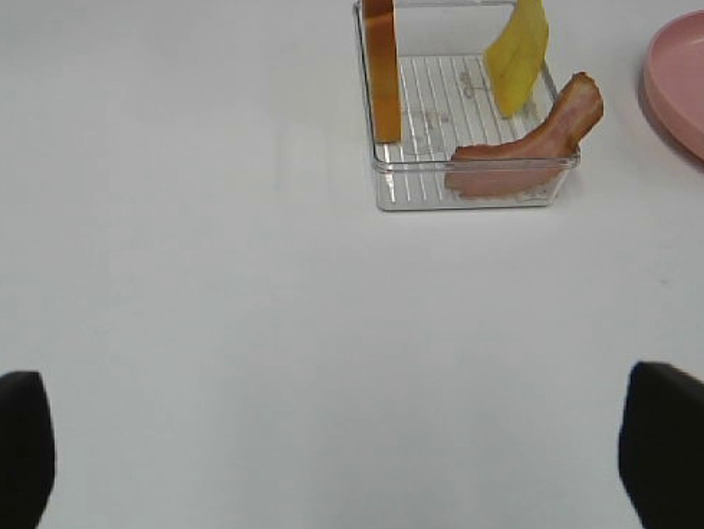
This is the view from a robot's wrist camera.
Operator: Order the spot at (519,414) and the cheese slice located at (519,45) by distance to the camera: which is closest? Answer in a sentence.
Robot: Depth-wise, of the spot at (519,414) and the cheese slice located at (519,45), the nearer is the spot at (519,414).
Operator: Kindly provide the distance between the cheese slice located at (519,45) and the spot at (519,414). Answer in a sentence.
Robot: A string stretched from the cheese slice located at (519,45) to the spot at (519,414) would measure 28.8 centimeters.
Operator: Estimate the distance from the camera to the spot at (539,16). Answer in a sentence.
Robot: The spot at (539,16) sits 50.6 centimeters from the camera.
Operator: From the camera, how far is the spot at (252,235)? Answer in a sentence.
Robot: Measured from the camera, the spot at (252,235) is 46.6 centimeters away.
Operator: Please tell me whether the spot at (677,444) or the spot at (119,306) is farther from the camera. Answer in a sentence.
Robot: Between the spot at (119,306) and the spot at (677,444), the one that lies farther from the camera is the spot at (119,306).
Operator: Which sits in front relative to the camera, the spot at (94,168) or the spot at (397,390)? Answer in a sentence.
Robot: Comparing how far the spot at (94,168) and the spot at (397,390) are from the camera, the nearer is the spot at (397,390).
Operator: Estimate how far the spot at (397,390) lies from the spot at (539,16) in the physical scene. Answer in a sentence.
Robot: As the crow flies, the spot at (539,16) to the spot at (397,390) is 29.0 centimeters.
